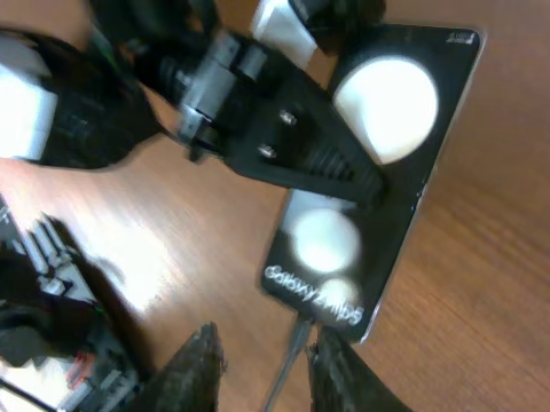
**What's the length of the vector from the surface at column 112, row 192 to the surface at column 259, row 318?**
28.8 centimeters

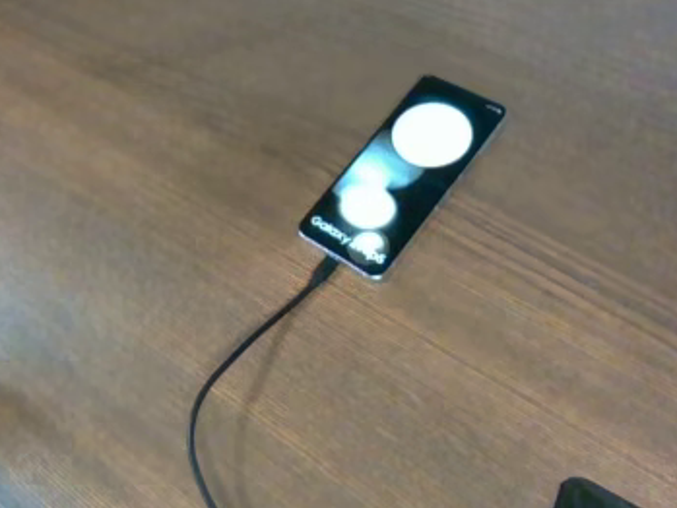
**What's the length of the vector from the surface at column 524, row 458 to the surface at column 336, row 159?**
24.0 centimeters

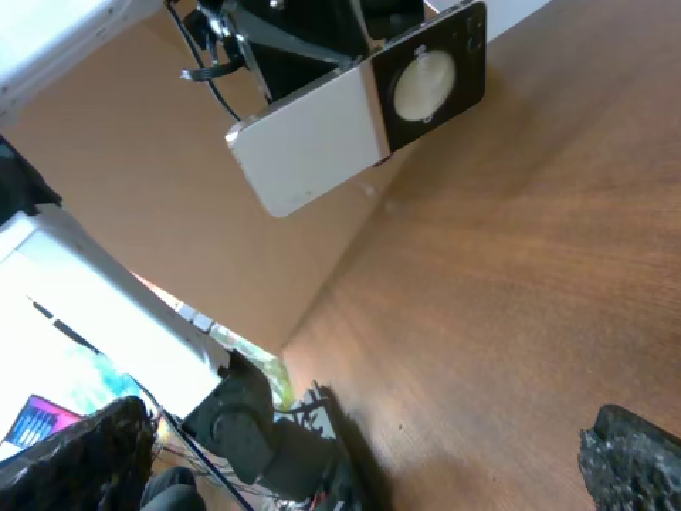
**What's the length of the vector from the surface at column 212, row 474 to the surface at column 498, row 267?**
33.1 centimeters

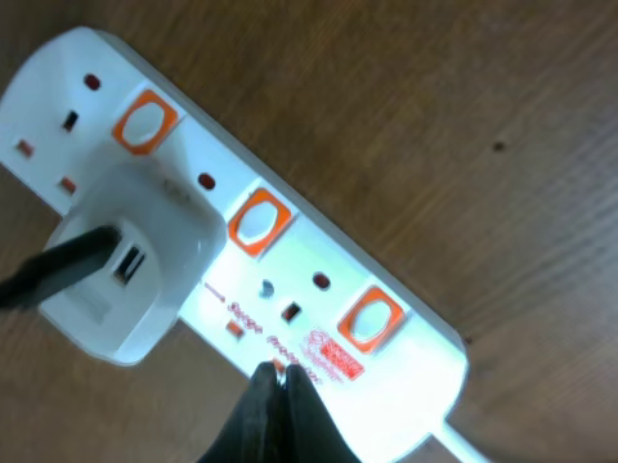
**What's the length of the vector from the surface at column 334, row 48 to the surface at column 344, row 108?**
2.2 centimeters

